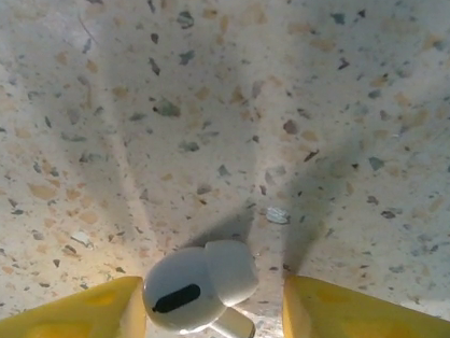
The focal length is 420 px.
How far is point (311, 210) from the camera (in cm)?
7.9
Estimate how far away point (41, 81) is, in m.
0.069
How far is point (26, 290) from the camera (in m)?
0.102
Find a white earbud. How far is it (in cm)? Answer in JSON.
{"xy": [192, 287], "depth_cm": 8.1}
